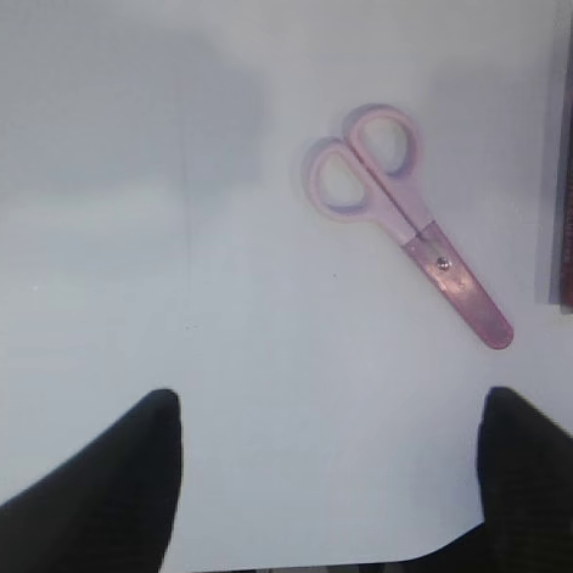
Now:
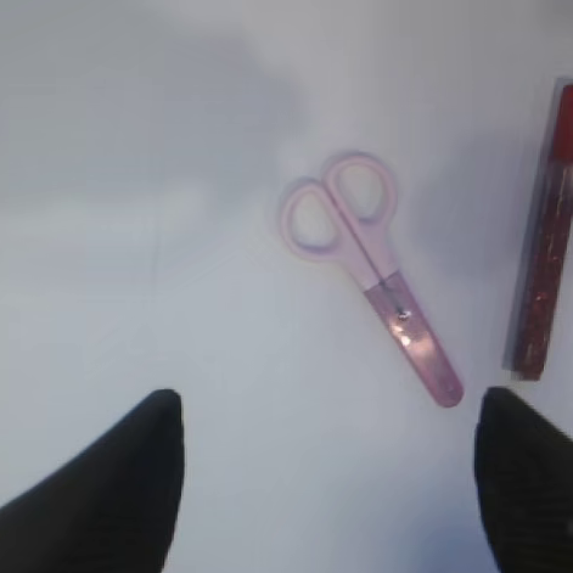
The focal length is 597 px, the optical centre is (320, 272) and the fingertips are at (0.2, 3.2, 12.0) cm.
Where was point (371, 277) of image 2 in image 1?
[407, 231]
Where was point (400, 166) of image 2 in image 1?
[423, 113]
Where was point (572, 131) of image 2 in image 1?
out of view
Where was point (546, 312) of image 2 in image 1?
out of view
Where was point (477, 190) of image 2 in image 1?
[504, 128]
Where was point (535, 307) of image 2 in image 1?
out of view
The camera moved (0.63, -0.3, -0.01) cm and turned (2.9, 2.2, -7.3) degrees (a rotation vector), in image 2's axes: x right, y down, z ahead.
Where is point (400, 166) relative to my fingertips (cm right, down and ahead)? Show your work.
In image 1: (423, 113)
Lens distortion: small, but the shift is too small to rely on once the turn is undone
Depth by eye ≈ 25.9 cm
Right of the camera = (x − centre x) × depth / focal length = (400 − 320) × 25.9 / 597 = 3.5 cm
Down from the camera = (y − centre y) × depth / focal length = (166 − 272) × 25.9 / 597 = -4.6 cm
From the fingertips = (right, down, depth) − fingertips = (3.5, -4.6, 25.9) − (0.2, 3.2, 12.0) = (3.3, -7.8, 13.9) cm
Would closing now pinch that exact spot? no
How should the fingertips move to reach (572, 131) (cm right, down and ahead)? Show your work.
In image 1: out of view, so can't triangulate
Depth by eye ≈ 25.7 cm
Right of the camera ≈ 10.7 cm
Down from the camera ≈ -6.0 cm
From the fingertips = (right, down, depth) − fingertips = (10.7, -6.0, 25.7) − (0.2, 3.2, 12.0) = (10.5, -9.2, 13.7) cm
Would closing now pinch that exact spot? no
